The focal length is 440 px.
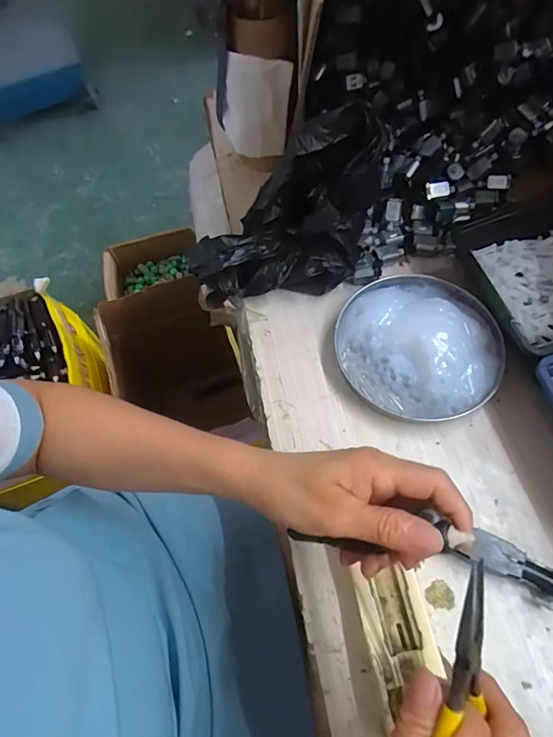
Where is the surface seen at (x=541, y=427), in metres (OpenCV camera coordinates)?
(0.224, 0.050, 0.368)

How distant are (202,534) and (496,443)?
0.932 ft

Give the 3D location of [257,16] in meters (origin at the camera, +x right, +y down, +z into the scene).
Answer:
(-0.017, -0.309, 0.383)

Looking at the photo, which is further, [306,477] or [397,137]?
[397,137]

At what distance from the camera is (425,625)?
295 mm

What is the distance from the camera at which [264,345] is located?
415mm

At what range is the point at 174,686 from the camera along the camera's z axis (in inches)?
12.60

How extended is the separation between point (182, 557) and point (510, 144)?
1.758 feet

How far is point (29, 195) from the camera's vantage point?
150.2 centimetres

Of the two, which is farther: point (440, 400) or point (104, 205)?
point (104, 205)

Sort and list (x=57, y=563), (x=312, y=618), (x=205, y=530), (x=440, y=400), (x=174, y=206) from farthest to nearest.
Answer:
(x=174, y=206), (x=205, y=530), (x=440, y=400), (x=312, y=618), (x=57, y=563)

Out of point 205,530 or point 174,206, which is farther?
point 174,206

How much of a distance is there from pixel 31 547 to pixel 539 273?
1.476 ft

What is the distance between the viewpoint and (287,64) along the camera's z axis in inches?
15.79

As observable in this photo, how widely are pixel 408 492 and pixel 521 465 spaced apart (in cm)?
18.5

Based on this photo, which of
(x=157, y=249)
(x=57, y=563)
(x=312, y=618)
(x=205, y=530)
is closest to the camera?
(x=57, y=563)

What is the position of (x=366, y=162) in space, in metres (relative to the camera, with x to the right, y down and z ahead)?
(0.075, -0.172, 0.364)

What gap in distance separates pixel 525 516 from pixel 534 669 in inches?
3.98

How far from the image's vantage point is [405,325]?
39.1 centimetres

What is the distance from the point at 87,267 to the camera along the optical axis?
1.352 metres

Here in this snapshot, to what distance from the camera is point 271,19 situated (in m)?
0.382

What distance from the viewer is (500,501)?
347 mm

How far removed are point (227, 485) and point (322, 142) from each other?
0.925 feet
